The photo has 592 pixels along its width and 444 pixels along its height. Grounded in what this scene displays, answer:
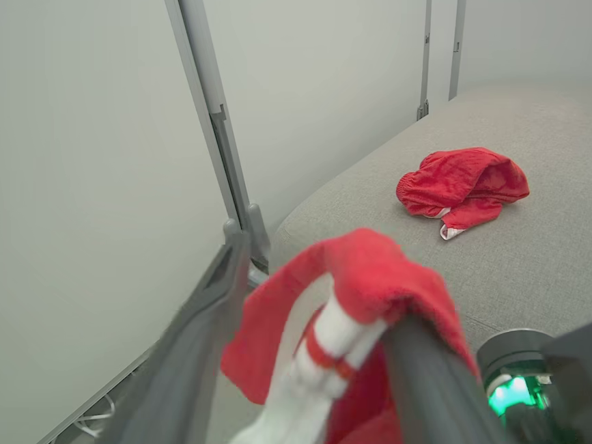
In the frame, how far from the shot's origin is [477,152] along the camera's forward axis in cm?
43.1

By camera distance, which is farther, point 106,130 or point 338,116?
point 338,116

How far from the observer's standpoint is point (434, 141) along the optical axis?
27.22 inches

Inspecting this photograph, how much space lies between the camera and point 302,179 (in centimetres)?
98.1

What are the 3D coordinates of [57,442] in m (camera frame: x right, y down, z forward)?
(-0.475, 0.440, 0.660)

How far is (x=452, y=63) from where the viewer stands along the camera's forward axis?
1.26m

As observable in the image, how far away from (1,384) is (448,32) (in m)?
1.58

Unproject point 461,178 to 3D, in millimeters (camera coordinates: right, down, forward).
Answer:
(227, -59, 441)

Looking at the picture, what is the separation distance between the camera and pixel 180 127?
0.65 meters

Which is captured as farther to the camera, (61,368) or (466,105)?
(466,105)

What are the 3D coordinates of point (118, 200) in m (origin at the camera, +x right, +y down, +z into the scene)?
(-0.312, -0.038, 0.596)

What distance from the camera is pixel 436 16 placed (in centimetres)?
120.1

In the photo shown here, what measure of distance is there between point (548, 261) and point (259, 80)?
0.65 m

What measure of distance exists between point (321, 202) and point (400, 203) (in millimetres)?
140

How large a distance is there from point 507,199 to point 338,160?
67.5cm

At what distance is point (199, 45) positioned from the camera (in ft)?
2.06

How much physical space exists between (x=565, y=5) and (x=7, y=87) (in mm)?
1377

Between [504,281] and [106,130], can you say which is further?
[106,130]

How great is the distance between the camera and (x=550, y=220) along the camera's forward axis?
1.425ft

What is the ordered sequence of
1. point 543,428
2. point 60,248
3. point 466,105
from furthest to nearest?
point 466,105 > point 60,248 > point 543,428

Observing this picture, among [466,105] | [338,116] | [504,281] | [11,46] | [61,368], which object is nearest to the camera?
[504,281]

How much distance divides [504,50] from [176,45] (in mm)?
1107

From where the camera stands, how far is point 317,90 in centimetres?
91.0
